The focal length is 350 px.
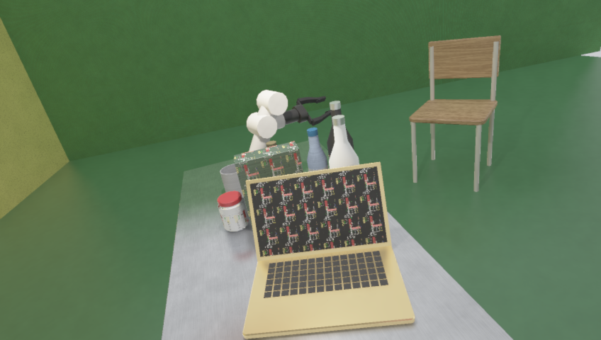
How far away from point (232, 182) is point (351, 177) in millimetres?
489

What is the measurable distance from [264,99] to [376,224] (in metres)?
0.506

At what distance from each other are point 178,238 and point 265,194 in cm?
36.3

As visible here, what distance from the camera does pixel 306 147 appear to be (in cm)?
154.5

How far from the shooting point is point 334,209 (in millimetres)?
848

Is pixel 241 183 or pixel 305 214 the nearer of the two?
pixel 305 214

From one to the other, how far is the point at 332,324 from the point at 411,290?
18.1cm

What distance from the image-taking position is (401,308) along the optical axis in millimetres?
670

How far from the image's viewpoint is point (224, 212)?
1.001 m

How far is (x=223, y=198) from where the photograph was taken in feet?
3.323

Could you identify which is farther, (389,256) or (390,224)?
(390,224)

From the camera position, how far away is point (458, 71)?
231.2 centimetres

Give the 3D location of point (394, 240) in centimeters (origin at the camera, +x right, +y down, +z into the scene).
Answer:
(23.2, 17.4, 87.4)

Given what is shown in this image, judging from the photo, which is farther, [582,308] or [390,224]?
[582,308]

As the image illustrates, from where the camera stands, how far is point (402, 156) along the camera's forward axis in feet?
9.211

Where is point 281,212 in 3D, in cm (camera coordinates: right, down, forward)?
(-4.6, 10.2, 86.0)

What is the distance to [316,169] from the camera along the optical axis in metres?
1.047

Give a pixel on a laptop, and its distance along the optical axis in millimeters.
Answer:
(323, 254), 851 millimeters

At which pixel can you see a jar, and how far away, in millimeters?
[233, 211], 997 millimeters
